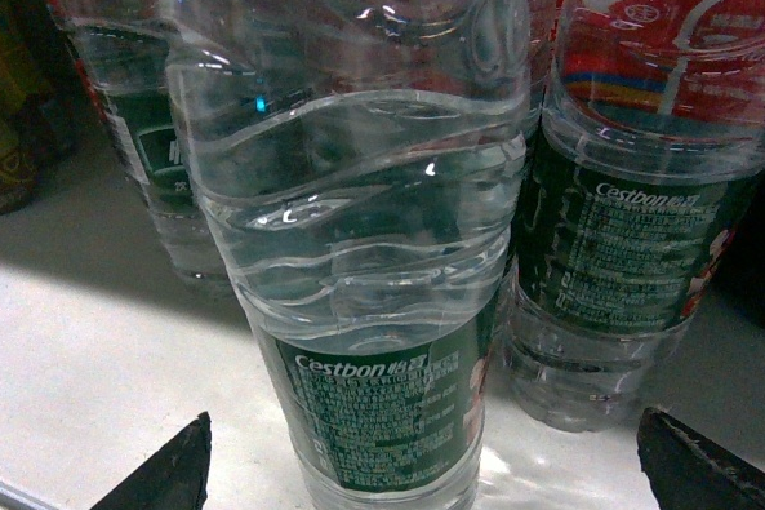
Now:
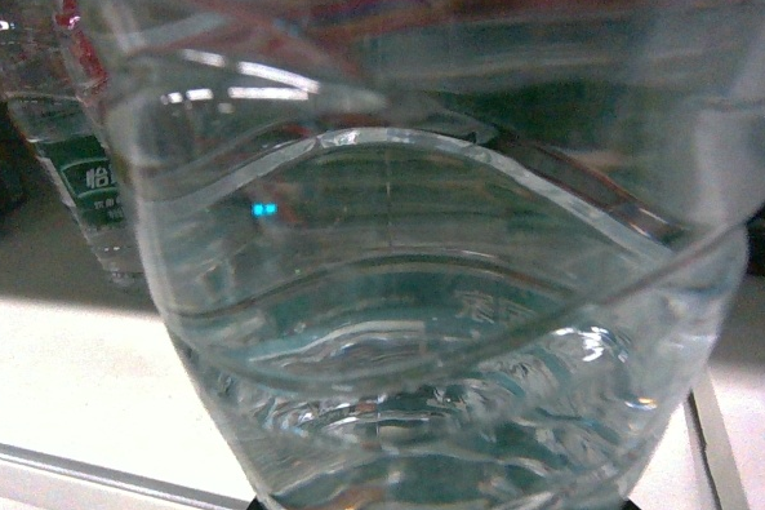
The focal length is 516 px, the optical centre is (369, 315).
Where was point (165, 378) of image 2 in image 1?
[251, 434]
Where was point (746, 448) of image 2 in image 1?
out of view
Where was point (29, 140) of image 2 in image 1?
[96, 87]
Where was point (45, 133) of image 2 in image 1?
[119, 81]
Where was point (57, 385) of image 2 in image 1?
[107, 420]
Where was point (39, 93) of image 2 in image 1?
[118, 23]
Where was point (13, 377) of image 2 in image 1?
[51, 399]
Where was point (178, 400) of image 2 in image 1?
[270, 473]
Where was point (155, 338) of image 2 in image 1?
[235, 368]
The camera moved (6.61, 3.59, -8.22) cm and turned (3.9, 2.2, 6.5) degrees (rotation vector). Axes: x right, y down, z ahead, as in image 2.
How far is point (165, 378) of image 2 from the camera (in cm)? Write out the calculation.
Match in image 1: (251, 434)
Lens distortion: small
Without the rotation = (251, 434) rotated by (-3.9, -2.2, -6.5) degrees = (244, 487)
Disparity in y = 487 - 378 = 109 px
Pixels from centre = 487 - 315 = 172 px
Depth = (focal length · move down - pixels from centre · move ahead) / disparity = (516 · 3.59 - 172 · (-8.22)) / 109 = (1852.44 - (-1413.84)) / 109 = 3266.28 / 109 = 30.0 cm
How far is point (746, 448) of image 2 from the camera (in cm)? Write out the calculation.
Match in image 1: out of view, so can't triangulate
Estimated depth ≈ 21.5 cm
